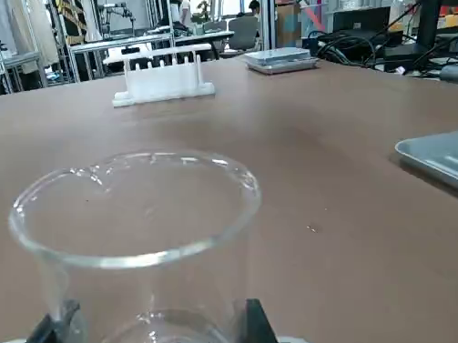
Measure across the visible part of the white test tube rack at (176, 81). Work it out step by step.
Actual span ~ 10.5 cm
Edges: (156, 50), (162, 100)
Span in the image = sqrt((162 - 156)**2 + (100 - 50)**2) = 50 px
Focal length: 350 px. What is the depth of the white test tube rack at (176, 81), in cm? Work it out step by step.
Distance = focal length * actual span / span in the image = 350 * 10.5 / 50 = 73.5 cm
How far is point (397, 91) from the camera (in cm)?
57.7
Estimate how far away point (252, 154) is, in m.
0.403
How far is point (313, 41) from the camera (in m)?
1.039
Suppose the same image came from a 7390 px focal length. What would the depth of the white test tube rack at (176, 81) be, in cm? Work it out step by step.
Distance = focal length * actual span / span in the image = 7390 * 10.5 / 50 = 1551.9 cm
